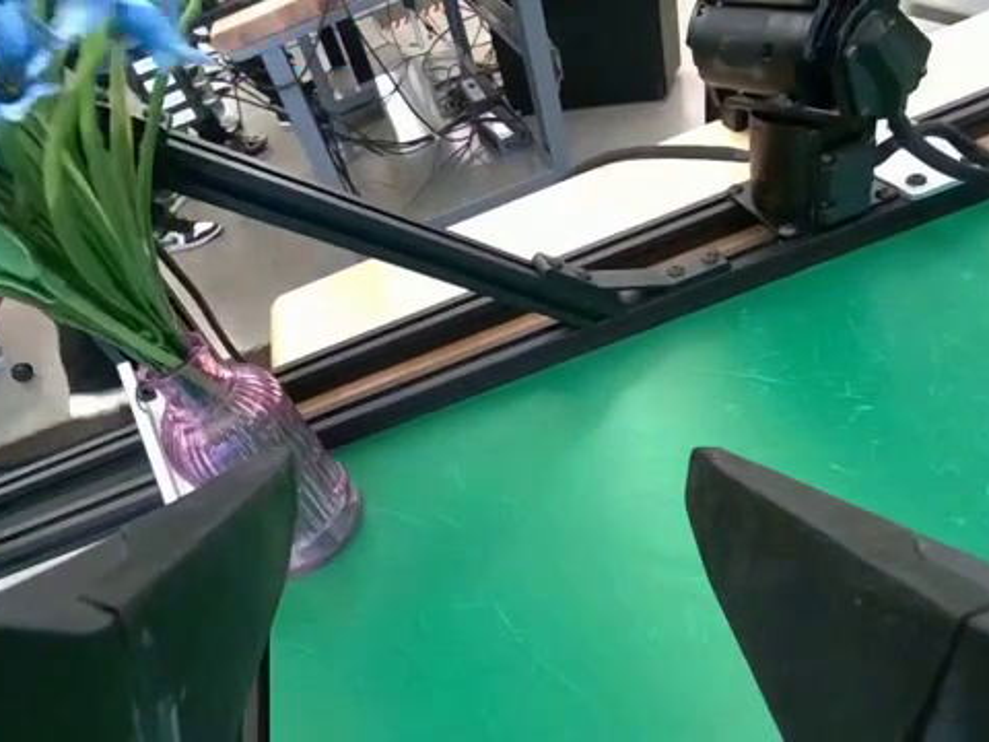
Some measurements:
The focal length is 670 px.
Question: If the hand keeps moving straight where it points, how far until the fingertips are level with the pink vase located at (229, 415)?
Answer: 17.6 centimeters

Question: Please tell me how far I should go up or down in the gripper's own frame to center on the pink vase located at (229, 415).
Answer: Down 7.0 centimeters

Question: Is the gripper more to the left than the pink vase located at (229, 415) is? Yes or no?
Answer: No

